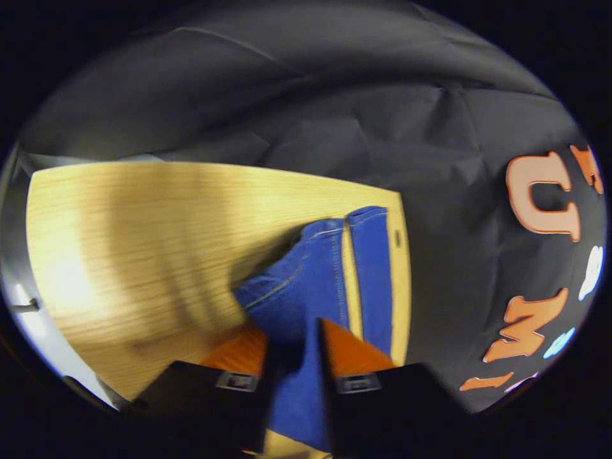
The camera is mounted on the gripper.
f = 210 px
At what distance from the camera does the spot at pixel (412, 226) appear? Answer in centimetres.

68.2cm.

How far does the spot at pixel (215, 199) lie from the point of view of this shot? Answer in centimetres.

12.2cm.

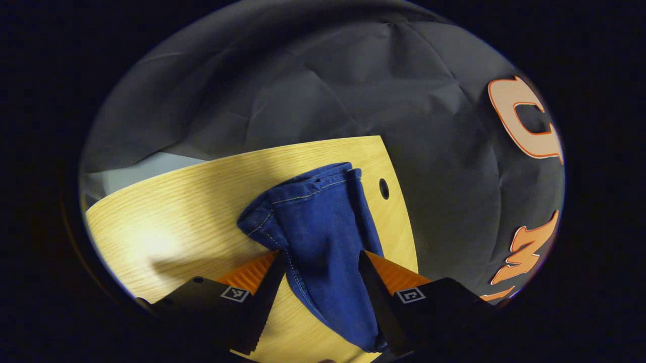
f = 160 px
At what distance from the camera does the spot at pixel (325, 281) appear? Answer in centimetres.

14.7cm.

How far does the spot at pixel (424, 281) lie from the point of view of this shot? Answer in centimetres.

6.4cm.

